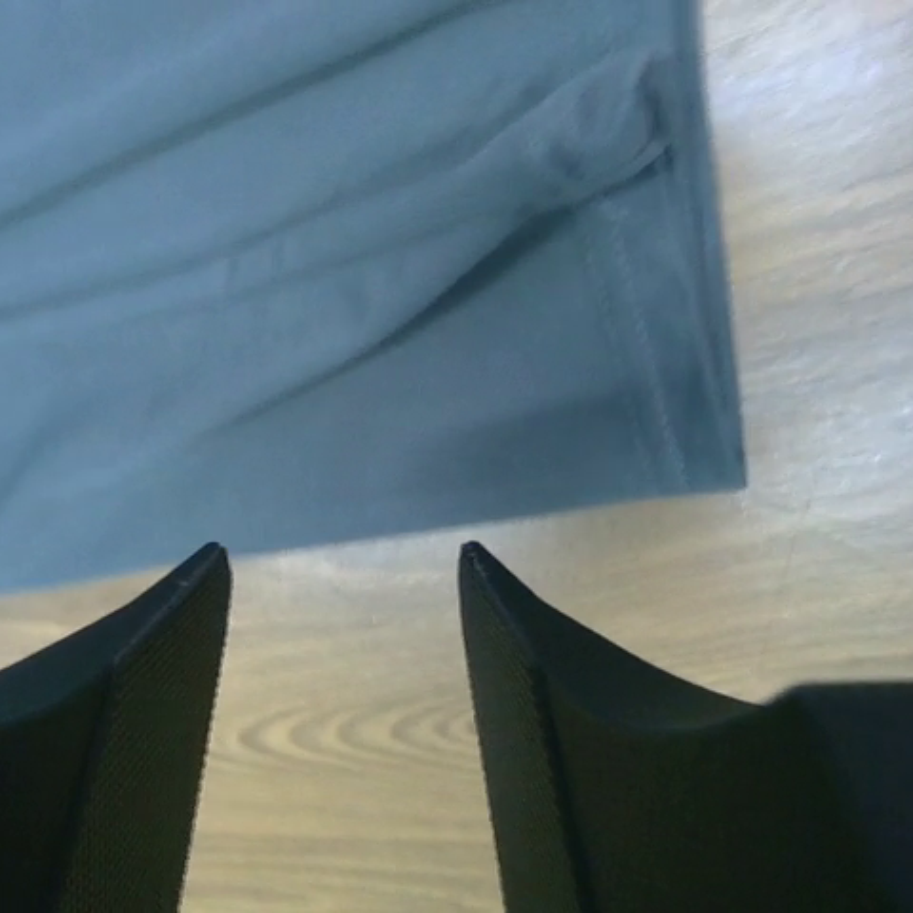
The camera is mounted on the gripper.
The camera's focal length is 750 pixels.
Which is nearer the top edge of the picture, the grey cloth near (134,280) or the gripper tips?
The grey cloth near (134,280)
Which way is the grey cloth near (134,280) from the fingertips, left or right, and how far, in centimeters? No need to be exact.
Left 6 cm
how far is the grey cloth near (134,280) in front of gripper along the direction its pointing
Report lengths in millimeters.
102 mm
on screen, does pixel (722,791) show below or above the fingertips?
Below
